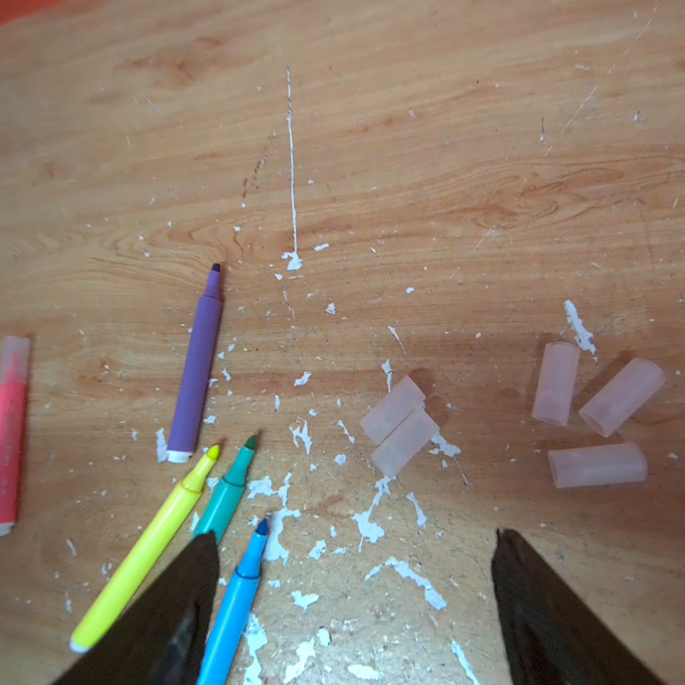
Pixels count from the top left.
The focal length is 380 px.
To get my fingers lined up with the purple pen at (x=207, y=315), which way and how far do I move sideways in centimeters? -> The TCP must translate sideways to align with the purple pen at (x=207, y=315), by 10.2 centimeters left.
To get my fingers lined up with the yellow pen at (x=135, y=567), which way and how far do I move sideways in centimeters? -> The TCP must translate sideways to align with the yellow pen at (x=135, y=567), by 12.7 centimeters left.
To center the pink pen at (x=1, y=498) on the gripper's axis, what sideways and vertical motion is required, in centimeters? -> In the tool frame, pointing the fingers straight at the pink pen at (x=1, y=498) calls for a shift of 24.1 centimeters left and 11.9 centimeters down.
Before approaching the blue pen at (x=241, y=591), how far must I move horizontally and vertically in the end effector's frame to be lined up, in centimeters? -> The alignment correction needed for the blue pen at (x=241, y=591) in the gripper's frame is 6.1 centimeters left and 11.0 centimeters down.
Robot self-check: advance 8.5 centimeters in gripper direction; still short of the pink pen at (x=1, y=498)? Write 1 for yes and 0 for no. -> 1
